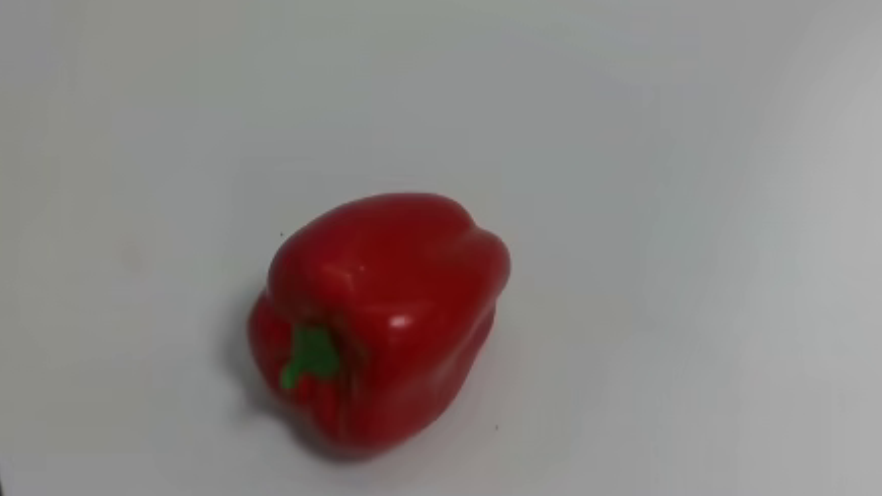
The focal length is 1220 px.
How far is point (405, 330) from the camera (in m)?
0.374
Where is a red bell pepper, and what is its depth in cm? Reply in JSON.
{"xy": [372, 312], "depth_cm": 37.3}
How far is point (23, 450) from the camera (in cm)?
42.0
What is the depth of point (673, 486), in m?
0.413
